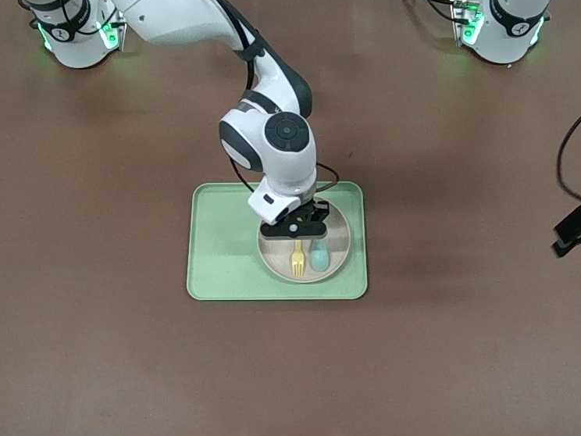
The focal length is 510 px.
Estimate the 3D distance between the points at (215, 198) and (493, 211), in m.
0.624
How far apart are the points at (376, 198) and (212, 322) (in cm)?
45.1
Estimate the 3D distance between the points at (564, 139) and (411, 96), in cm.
36.9
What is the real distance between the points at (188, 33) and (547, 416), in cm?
95.0
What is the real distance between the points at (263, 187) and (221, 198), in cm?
27.3
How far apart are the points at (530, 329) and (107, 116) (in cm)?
107.1
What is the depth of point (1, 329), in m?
1.075
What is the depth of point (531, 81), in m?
1.265
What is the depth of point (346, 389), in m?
1.018
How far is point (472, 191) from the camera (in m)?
1.164
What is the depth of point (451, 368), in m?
1.028
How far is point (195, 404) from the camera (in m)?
1.015
